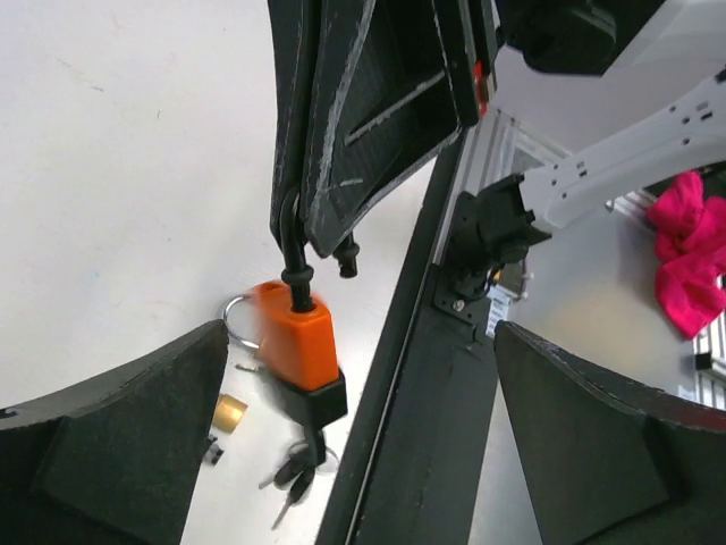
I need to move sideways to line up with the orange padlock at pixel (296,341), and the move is twenty-one millimetres to the left.
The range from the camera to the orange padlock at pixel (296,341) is one hundred forty-five millimetres.
